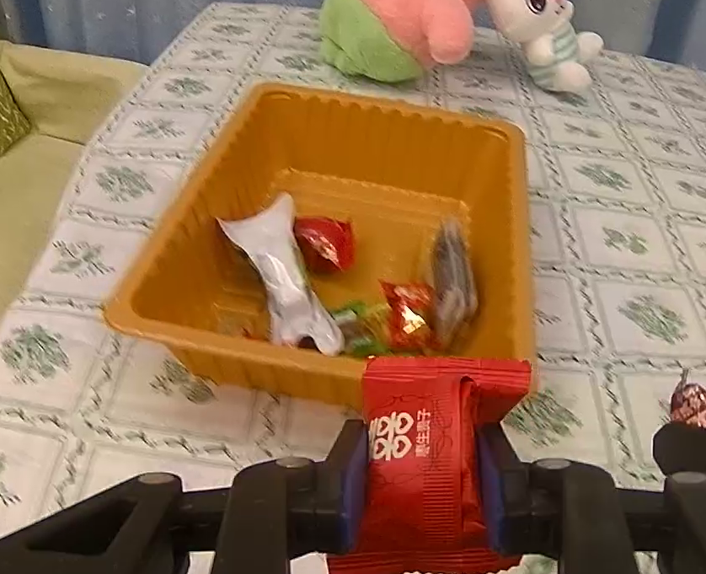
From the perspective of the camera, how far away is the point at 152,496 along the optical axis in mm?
91

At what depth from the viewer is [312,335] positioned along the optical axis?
354 mm

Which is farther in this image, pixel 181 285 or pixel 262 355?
pixel 181 285

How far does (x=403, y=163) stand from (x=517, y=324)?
0.215 meters

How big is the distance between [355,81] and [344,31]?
5.6 cm

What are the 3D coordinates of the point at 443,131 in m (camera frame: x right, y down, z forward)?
(0.068, -0.120, 0.468)

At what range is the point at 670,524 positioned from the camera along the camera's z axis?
0.083 metres

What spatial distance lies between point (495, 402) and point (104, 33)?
4.250 feet

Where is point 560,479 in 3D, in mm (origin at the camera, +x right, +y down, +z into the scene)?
(33, 32, 95)

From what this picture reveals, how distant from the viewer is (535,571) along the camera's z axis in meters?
0.273

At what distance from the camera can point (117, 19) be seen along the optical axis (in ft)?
3.761

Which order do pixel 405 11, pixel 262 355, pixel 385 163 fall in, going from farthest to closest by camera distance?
pixel 405 11, pixel 385 163, pixel 262 355

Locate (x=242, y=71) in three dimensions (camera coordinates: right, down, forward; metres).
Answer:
(-0.120, -0.225, 0.629)

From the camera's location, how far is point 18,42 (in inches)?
46.82

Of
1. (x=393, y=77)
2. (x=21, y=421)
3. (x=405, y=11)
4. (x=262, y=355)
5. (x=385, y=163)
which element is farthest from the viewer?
(x=393, y=77)

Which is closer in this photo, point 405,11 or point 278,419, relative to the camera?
point 278,419

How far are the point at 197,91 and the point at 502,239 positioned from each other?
363 mm

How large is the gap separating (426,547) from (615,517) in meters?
0.062

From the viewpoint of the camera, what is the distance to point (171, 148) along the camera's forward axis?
0.511m

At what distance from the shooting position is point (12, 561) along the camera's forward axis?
0.066m

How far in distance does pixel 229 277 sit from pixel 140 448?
0.441 feet

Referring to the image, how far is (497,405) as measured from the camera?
15.4 cm

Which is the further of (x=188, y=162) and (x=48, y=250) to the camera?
(x=188, y=162)
